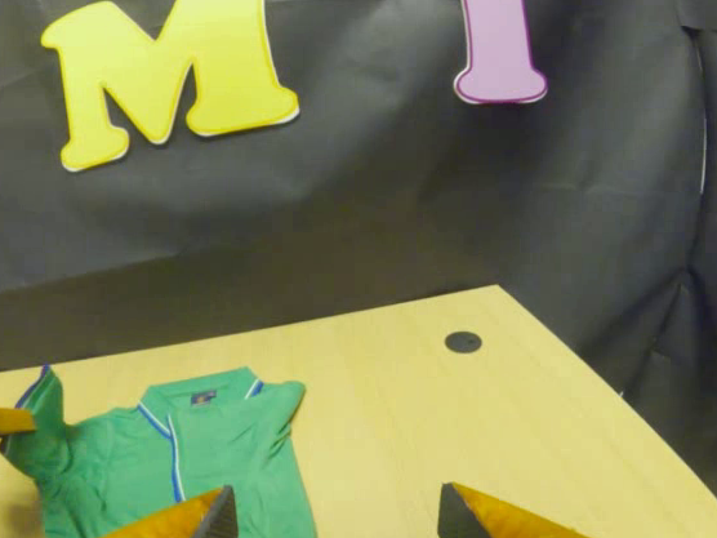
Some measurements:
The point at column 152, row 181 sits 51.9 cm from the camera.
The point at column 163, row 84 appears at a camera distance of 46.7 cm.
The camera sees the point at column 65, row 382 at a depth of 54.4 cm.
